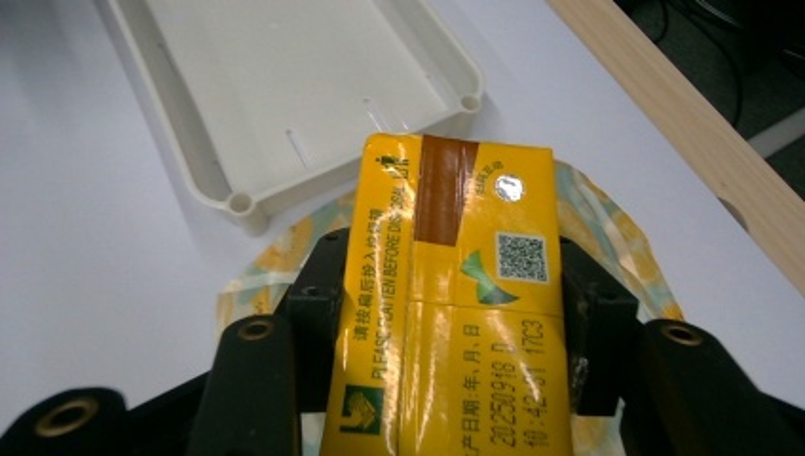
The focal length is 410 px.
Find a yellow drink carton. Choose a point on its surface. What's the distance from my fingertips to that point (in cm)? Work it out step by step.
Where the fingertips would meet: at (434, 252), depth ≈ 11.2 cm
Yellow drink carton: at (449, 386), depth ≈ 7.1 cm
Forward = object depth - fingertip depth = 7.1 - 11.2 = -4.1 cm
Right of the fingertips ≈ -0.1 cm
Down from the fingertips ≈ 2.1 cm
Straight-line distance = sqrt(forward^2 + right^2 + down^2) = sqrt((-4.1)^2 + (-0.1)^2 + 2.1^2) = 4.6 cm
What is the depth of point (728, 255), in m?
0.295
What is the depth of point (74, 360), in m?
0.237
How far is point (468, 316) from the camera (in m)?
0.076
